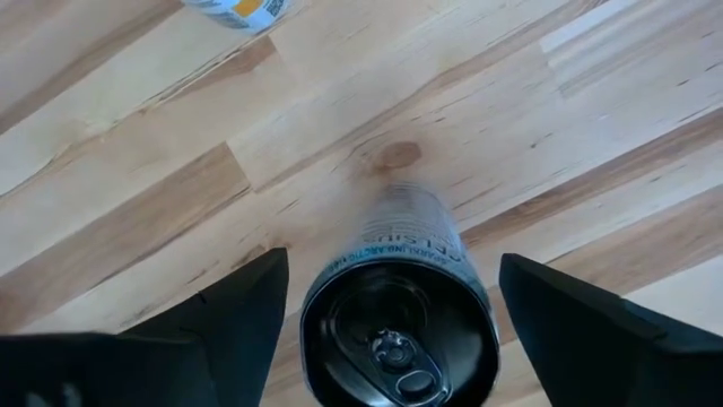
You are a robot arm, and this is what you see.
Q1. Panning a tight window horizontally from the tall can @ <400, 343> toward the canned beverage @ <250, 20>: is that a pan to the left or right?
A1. Left

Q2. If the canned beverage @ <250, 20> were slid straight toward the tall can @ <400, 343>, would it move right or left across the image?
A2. Right

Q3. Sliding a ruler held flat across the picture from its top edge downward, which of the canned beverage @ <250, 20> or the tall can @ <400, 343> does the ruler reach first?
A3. The canned beverage

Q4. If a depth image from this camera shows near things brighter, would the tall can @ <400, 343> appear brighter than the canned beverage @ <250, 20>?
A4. Yes

